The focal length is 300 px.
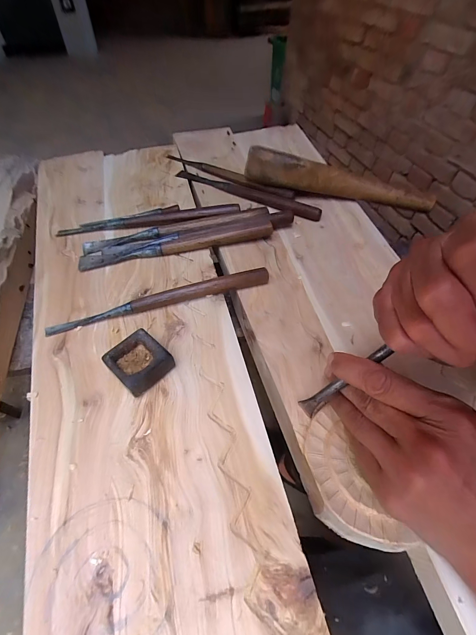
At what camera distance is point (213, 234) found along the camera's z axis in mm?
394

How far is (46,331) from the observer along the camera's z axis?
327 mm

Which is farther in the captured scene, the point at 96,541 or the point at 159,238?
the point at 159,238

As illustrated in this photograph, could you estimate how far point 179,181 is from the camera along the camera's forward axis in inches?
19.82

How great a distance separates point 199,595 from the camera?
0.199 meters

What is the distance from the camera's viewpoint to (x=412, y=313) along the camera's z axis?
0.177 m

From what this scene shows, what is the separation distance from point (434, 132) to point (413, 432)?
136.8cm

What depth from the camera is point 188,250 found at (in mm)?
393

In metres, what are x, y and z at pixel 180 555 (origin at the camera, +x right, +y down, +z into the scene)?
(-0.040, 0.166, 0.212)

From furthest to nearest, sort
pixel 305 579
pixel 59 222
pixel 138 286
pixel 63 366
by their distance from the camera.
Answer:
pixel 59 222
pixel 138 286
pixel 63 366
pixel 305 579

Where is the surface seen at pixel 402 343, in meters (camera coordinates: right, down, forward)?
(0.101, 0.016, 0.185)

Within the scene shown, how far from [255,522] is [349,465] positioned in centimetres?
8.7

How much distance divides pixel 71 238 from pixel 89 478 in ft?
1.055

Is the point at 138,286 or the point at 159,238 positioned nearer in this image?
the point at 138,286

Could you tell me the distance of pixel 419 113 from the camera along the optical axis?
1.174 meters

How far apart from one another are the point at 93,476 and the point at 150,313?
16.3cm

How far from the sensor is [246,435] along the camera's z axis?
25.9cm

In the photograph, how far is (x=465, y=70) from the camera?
101.2 centimetres

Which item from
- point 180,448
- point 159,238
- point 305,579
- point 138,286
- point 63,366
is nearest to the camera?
point 305,579

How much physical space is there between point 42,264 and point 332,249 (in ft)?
1.259

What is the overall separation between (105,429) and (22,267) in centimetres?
31.8

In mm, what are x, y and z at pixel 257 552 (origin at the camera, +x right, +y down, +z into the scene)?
(14, 165, 212)

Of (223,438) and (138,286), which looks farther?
(138,286)
